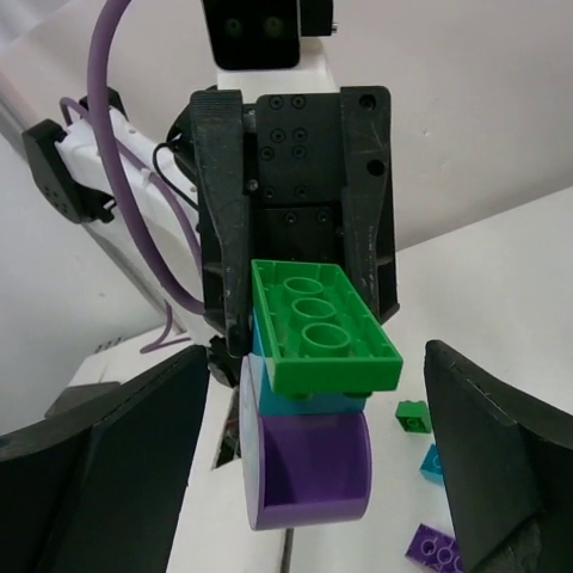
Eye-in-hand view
Suppose one were moved onto the camera's line of sight to the other, both keeping their distances. Which of the green brick at [326, 345] or the purple brick at [432, 548] would do the blocking?

the green brick

If you number the objects in this photo along a horizontal line so that the green brick at [326, 345] gets a larger number than the purple brick at [432, 548], do you start counting from the right or left?

right

Say someone nudges the purple brick at [432, 548] straight toward the middle of the picture. Would it slide right or left?

left

